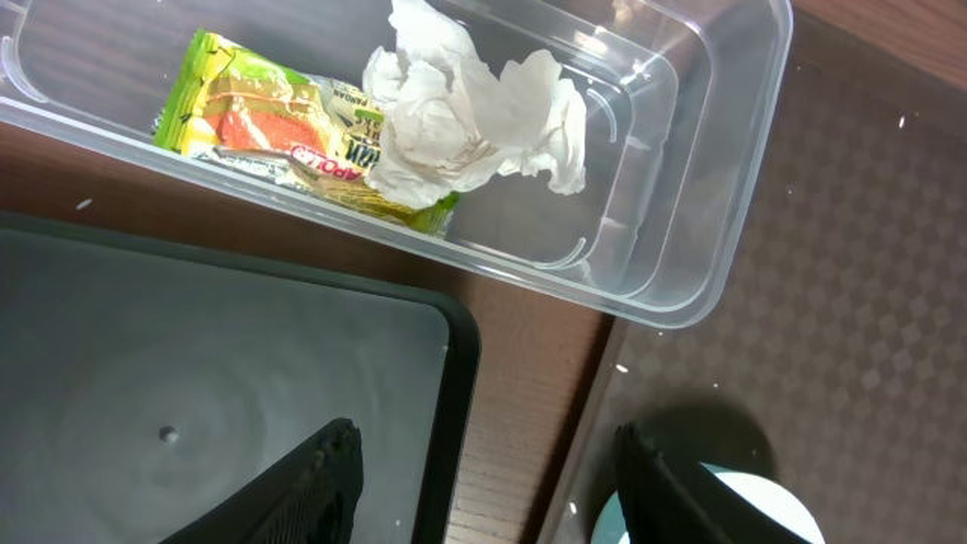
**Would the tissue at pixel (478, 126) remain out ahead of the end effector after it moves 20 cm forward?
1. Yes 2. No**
2.

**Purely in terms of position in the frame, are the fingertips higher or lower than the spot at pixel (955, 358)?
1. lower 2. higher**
1.

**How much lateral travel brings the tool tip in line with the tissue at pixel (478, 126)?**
0.3 cm to the left

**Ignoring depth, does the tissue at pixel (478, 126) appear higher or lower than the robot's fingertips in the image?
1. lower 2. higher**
2.

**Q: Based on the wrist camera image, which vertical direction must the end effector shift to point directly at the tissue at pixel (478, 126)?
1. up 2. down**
1.

